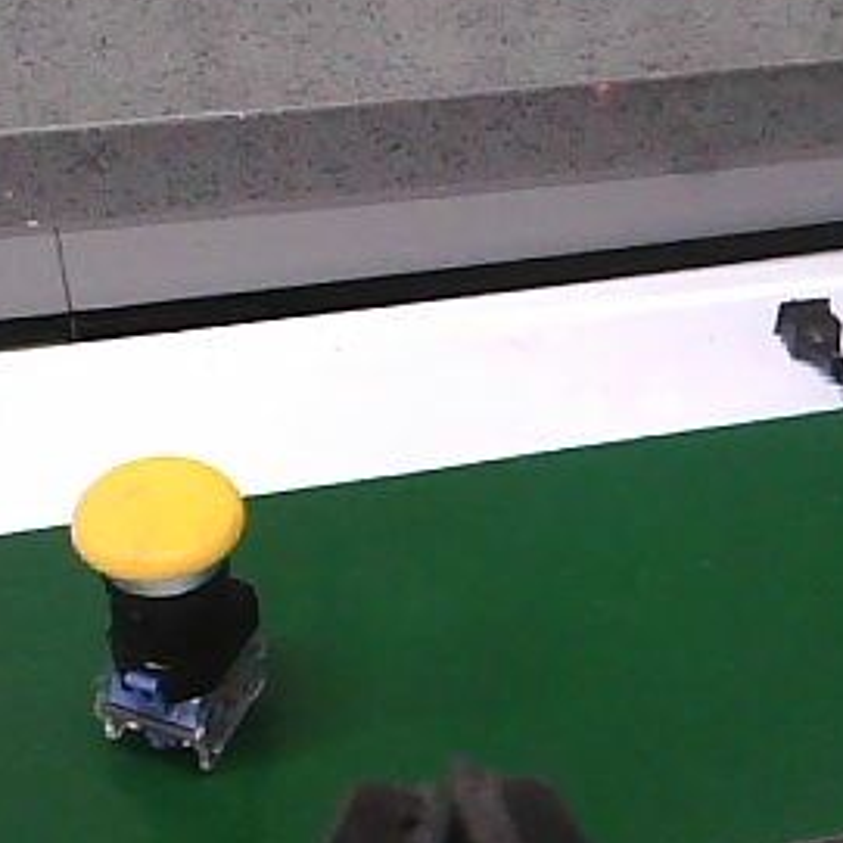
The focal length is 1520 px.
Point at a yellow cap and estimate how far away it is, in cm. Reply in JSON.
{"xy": [163, 521], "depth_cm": 33.6}
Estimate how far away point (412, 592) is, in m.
0.421
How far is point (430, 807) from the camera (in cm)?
11.1
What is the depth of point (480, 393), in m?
0.596
